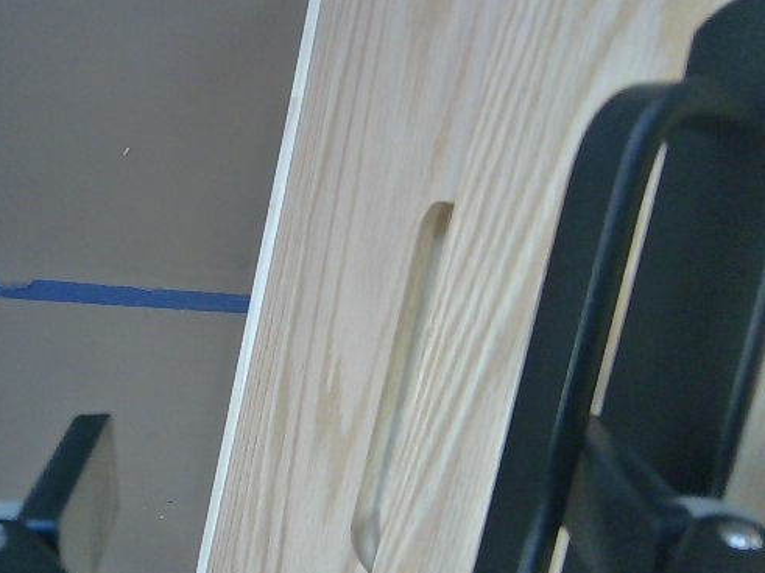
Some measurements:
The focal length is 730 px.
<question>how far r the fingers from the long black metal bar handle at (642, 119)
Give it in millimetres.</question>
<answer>87</answer>
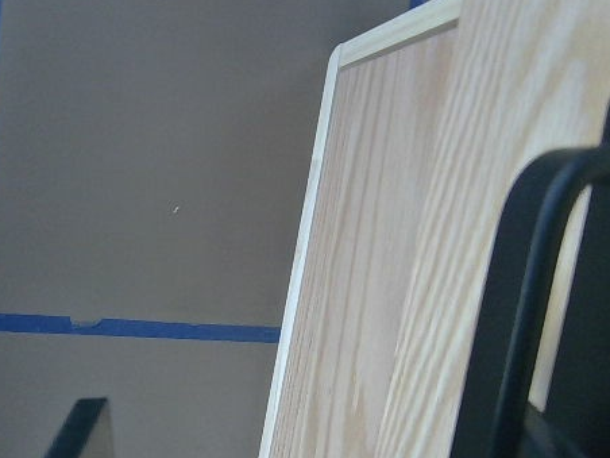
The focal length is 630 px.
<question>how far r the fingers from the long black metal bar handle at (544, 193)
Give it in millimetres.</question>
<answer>78</answer>
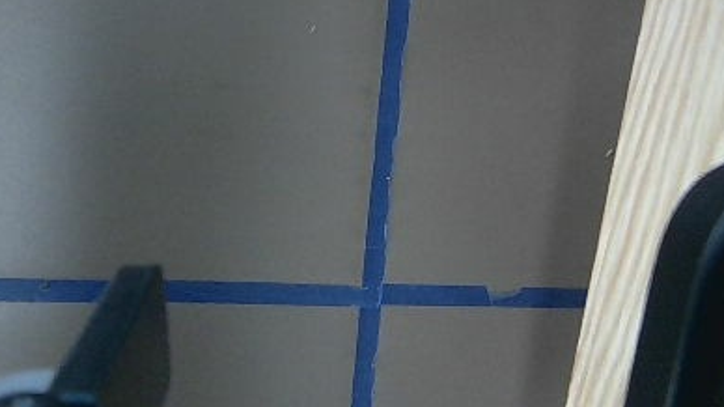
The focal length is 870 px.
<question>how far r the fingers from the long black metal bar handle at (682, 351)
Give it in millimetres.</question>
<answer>46</answer>
